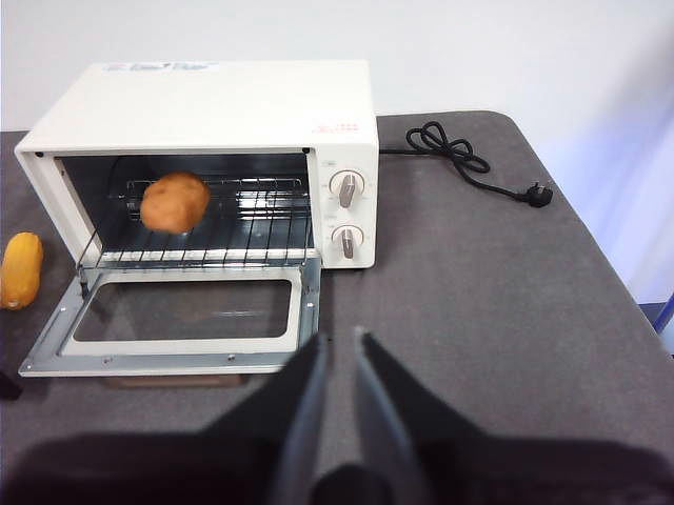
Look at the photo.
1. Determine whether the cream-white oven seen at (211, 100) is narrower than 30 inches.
Yes
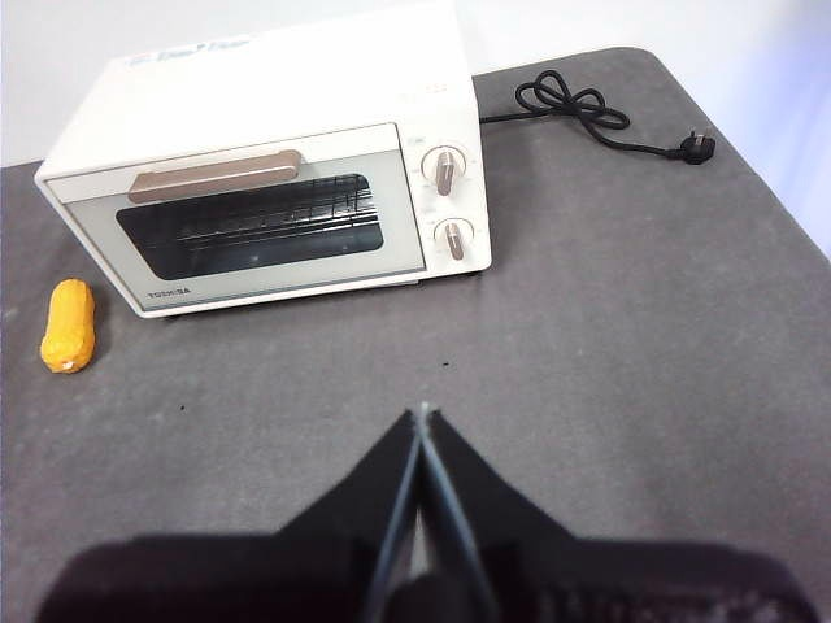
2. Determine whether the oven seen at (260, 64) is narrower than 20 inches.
Yes
